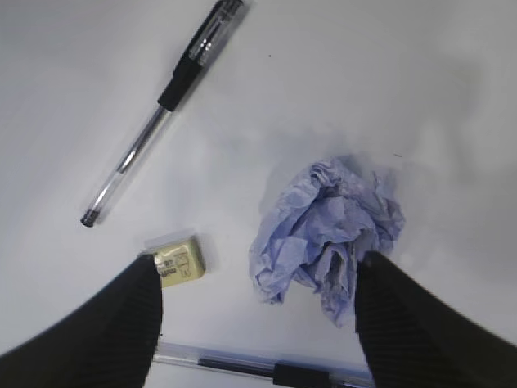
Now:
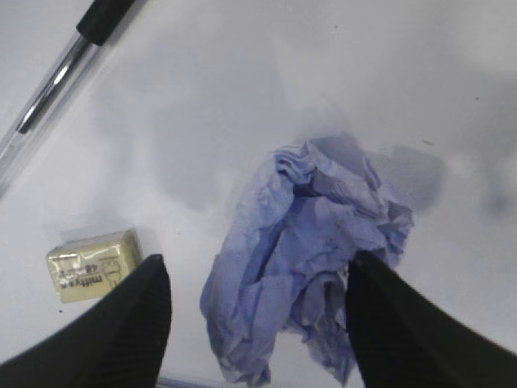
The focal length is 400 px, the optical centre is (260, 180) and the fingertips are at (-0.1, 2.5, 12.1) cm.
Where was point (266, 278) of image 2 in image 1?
[289, 237]
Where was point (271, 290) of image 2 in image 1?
[290, 244]
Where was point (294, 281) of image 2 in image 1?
[309, 245]
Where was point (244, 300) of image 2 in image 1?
[272, 246]
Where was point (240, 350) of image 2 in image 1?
[264, 275]
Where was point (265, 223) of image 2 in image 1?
[296, 205]
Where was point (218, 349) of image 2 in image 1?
[251, 271]
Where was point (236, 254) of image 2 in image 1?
[272, 217]
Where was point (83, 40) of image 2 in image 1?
[162, 108]
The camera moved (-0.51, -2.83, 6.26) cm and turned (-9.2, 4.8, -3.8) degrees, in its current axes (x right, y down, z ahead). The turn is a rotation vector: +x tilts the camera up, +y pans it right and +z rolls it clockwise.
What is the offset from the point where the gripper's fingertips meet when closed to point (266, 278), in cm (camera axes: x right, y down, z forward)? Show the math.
In image 1: (289, 237)
Lens distortion: small
With the camera's turn undone = (289, 237) rotated by (9.2, -4.8, 3.8) degrees = (254, 173)
Parallax in y = 173 - 278 = -105 px
Pixels from centre = 173 - 180 = -7 px
Depth = (focal length * move down - pixels from centre * move ahead) / parallax = (400 * (-2.83) - (-7) * 6.26) / (-105) = (-1132 - (-43.82)) / (-105) = -1088.18 / (-105) = 10.4 cm
Right of the camera = (x - centre x) * depth / focal length = (266 - 260) * 10.4 / 400 = 0.2 cm
Down from the camera = (y - centre y) * depth / focal length = (278 - 180) * 10.4 / 400 = 2.5 cm
Offset = (right, down, depth) - fingertips = (0.2, 2.5, 10.4) - (-0.1, 2.5, 12.1) = (0.3, 0.0, -1.7) cm
Would the fingertips close on that exact spot? yes
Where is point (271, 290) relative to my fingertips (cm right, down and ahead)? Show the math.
In image 1: (290, 244)
Lens distortion: small
With the camera's turn undone = (290, 244) rotated by (9.2, -4.8, 3.8) degrees = (254, 180)
Parallax in y = 180 - 290 = -110 px
Pixels from centre = 180 - 180 = 0 px
Depth = (focal length * move down - pixels from centre * move ahead) / parallax = (400 * (-2.83) - 0 * 6.26) / (-110) = (-1132 - 0) / (-110) = -1132 / (-110) = 10.3 cm
Right of the camera = (x - centre x) * depth / focal length = (271 - 260) * 10.3 / 400 = 0.3 cm
Down from the camera = (y - centre y) * depth / focal length = (290 - 180) * 10.3 / 400 = 2.8 cm
Offset = (right, down, depth) - fingertips = (0.3, 2.8, 10.3) - (-0.1, 2.5, 12.1) = (0.4, 0.3, -1.8) cm
Would the fingertips close on that exact spot? yes
